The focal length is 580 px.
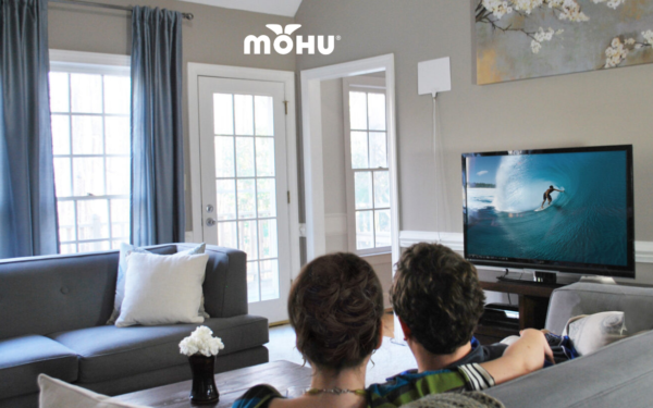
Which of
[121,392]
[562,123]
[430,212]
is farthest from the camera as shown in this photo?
[430,212]

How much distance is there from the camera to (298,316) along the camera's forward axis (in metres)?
1.05

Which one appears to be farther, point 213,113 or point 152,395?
point 213,113

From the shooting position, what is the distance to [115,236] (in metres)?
4.33

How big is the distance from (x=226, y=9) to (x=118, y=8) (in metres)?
0.93

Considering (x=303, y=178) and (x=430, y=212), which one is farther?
(x=303, y=178)

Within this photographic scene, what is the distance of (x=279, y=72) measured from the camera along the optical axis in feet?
16.6

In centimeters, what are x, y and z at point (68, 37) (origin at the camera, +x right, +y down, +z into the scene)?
(-181, -117, 407)

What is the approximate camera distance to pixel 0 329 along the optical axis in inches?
119

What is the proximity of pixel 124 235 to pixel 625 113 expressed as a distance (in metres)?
3.47

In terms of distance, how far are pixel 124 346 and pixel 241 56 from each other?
2.83 m

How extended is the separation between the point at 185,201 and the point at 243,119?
2.86 feet

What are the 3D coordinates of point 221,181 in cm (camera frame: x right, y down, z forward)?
(-87, -19, 480)

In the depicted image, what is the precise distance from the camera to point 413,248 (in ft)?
3.98

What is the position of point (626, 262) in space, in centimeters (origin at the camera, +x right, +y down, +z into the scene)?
(159, 31, 308)

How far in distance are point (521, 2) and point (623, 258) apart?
5.53ft

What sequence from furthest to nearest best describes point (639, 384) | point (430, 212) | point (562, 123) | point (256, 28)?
point (256, 28)
point (430, 212)
point (562, 123)
point (639, 384)

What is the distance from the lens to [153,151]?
4.27 meters

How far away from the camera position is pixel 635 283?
126 inches

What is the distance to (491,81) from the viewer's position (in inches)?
151

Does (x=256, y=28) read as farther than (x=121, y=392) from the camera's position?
Yes

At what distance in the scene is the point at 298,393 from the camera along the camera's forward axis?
6.93ft

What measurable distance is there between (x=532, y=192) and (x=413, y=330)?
8.18ft
